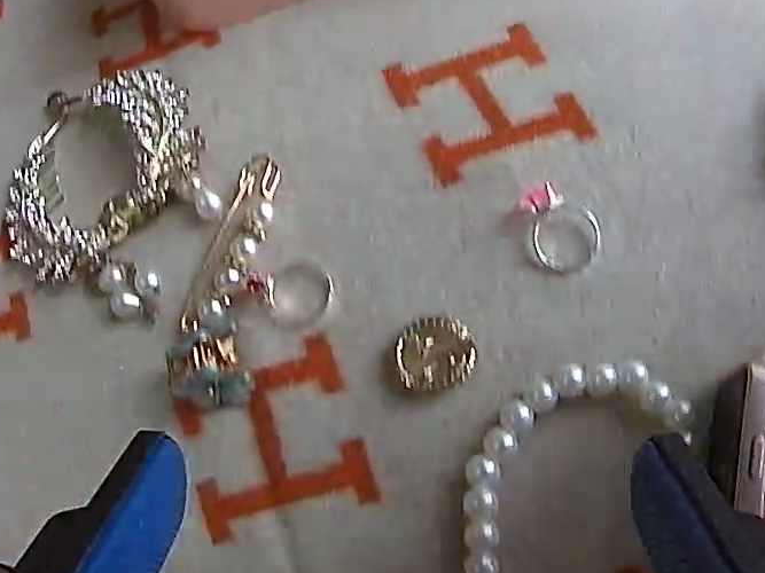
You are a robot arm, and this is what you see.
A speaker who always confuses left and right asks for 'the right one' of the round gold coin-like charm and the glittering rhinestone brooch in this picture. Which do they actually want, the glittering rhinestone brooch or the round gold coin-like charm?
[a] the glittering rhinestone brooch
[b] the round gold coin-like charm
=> a
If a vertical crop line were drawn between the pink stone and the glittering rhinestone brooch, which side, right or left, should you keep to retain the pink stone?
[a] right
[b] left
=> a
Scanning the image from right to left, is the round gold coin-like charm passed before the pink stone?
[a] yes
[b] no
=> b
